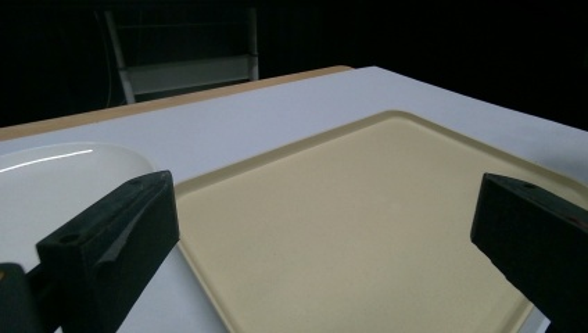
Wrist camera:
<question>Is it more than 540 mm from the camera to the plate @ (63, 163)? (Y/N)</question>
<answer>N</answer>
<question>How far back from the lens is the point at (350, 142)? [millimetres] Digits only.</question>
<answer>398</answer>
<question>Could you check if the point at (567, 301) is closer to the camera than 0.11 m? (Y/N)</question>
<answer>Y</answer>
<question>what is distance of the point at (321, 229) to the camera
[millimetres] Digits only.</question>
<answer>266</answer>
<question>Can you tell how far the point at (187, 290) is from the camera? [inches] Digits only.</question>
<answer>8.4</answer>
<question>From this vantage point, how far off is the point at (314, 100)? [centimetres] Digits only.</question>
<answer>51.9</answer>
